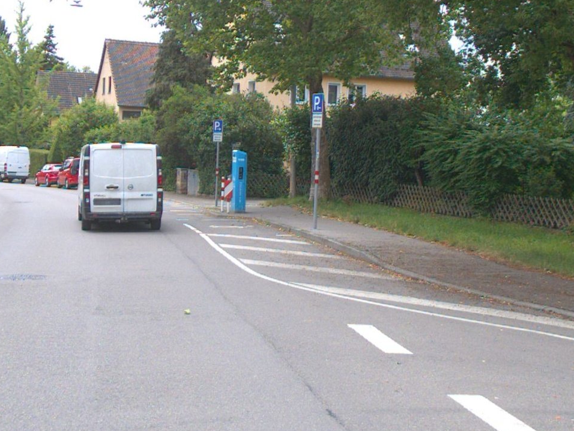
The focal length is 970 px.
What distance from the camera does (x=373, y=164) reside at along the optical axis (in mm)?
31572

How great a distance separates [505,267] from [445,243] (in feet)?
12.1

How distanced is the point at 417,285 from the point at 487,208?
45.5 feet

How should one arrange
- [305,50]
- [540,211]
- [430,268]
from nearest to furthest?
1. [430,268]
2. [540,211]
3. [305,50]

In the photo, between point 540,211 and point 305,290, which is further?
point 540,211

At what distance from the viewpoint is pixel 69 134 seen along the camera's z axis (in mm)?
68912

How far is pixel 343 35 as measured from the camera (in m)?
30.3

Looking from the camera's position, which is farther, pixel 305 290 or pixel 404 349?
pixel 305 290

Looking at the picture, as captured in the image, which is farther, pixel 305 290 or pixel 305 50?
pixel 305 50

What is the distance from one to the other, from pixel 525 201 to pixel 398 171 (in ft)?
19.1

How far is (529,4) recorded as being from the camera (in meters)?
13.8

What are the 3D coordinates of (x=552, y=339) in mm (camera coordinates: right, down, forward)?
(2560, 1137, 9768)

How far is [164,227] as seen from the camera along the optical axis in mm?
23183

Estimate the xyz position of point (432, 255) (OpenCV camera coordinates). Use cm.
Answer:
(242, 64, 1669)

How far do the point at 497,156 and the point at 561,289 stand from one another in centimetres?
1357

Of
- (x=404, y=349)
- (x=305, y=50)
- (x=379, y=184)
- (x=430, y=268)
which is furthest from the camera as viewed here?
(x=379, y=184)

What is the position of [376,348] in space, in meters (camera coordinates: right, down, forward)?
(0.77, 1.09, 8.54)

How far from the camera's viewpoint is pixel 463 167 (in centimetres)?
2703

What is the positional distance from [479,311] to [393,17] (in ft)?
23.2

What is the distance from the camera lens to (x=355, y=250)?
17550 millimetres

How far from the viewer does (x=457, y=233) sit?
20.3 metres

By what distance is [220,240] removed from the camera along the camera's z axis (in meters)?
20.1

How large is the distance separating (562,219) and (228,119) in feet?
66.0
